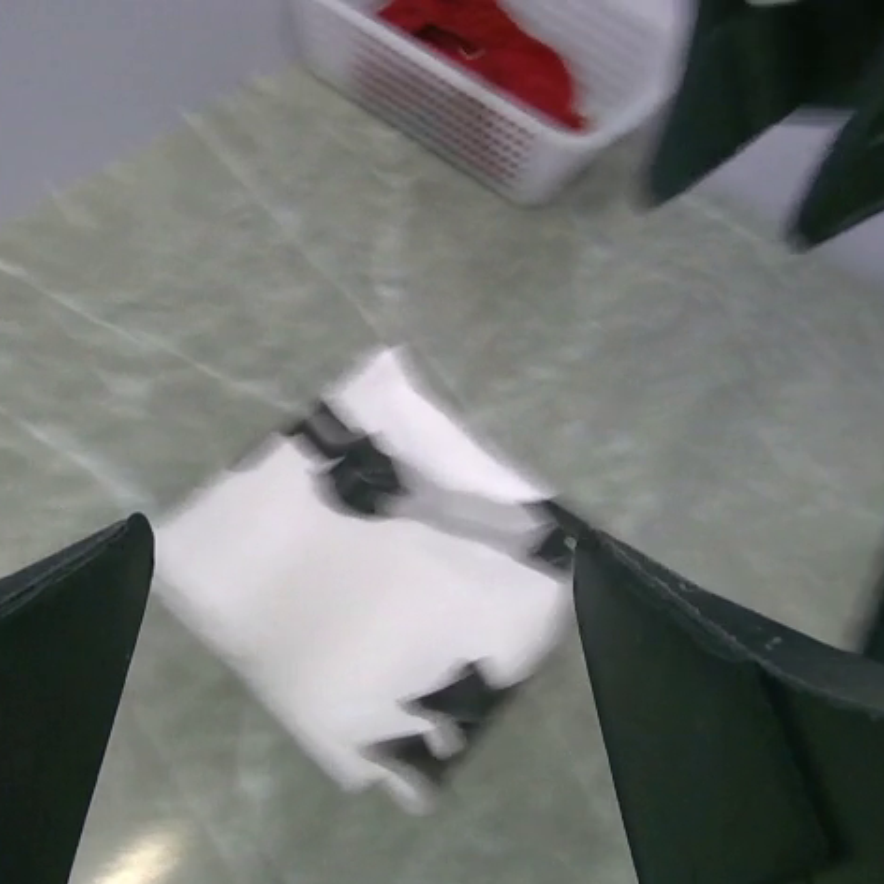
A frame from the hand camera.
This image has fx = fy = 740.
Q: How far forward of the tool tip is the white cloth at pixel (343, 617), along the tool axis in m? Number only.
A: 0.128
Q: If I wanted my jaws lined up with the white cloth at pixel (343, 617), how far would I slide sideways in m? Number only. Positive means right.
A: -0.024
